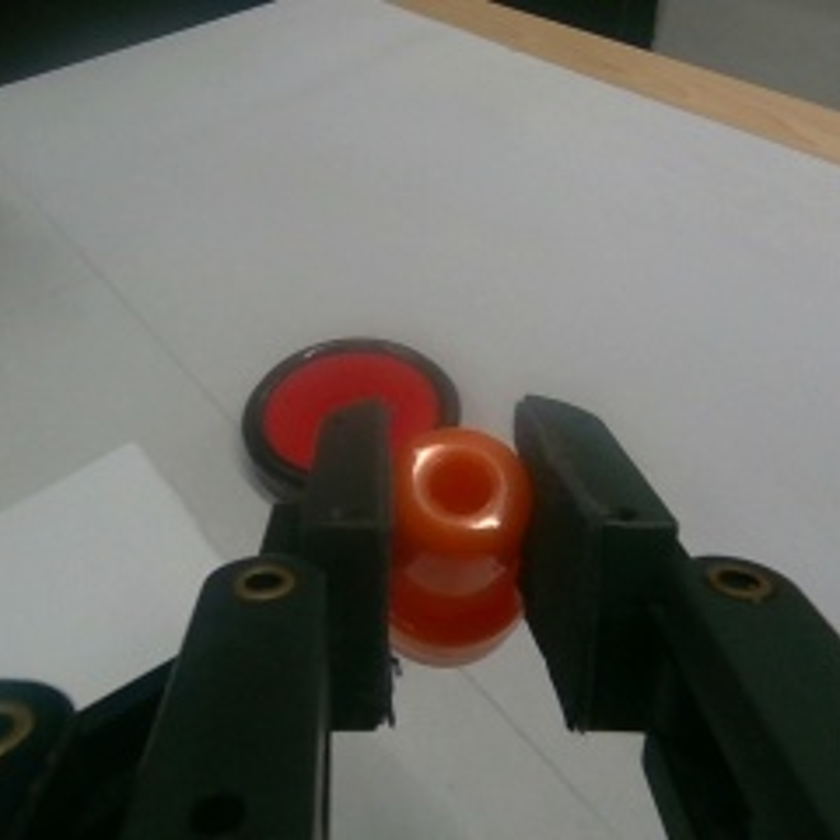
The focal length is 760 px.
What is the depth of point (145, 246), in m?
0.34
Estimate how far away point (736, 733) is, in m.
0.06
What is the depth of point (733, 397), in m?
0.25
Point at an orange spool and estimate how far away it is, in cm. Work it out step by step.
Pixel: (463, 491)
Edges: (455, 664), (466, 433)
Size in pixels = sqrt((466 - 455)^2 + (664 - 433)^2) = 231 px
Actual size: about 3.0 cm
Depth = focal length * actual size / size in pixels = 760 * 3.0 / 231 = 9.9 cm
